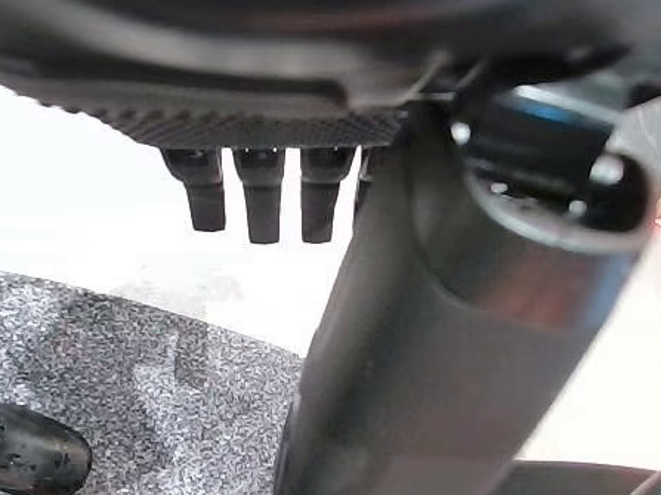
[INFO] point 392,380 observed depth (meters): 0.06
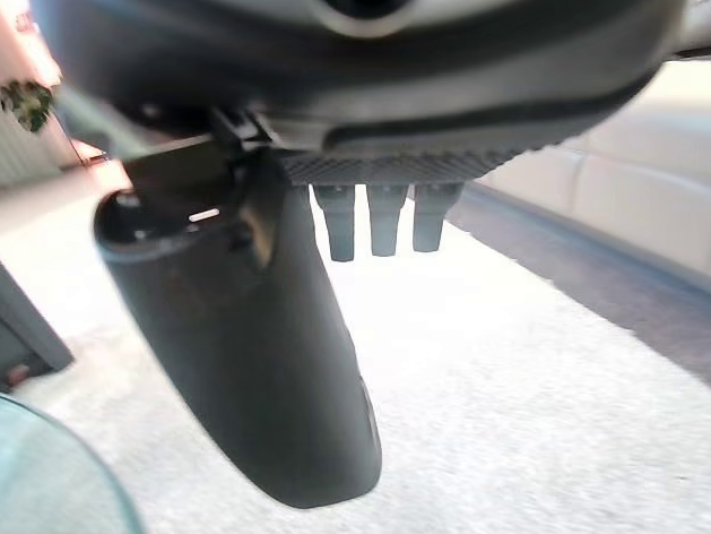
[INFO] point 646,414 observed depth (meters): 0.42
